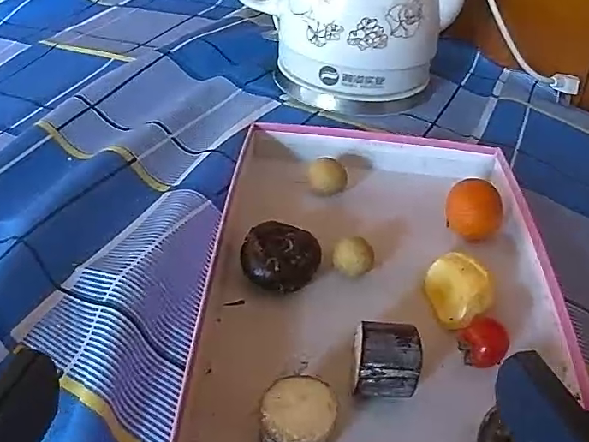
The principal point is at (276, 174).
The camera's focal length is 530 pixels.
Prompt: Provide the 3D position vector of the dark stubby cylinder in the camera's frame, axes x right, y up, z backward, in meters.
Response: (0.049, -0.070, -0.219)

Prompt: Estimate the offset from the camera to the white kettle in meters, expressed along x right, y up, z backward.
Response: (0.066, 0.152, -0.411)

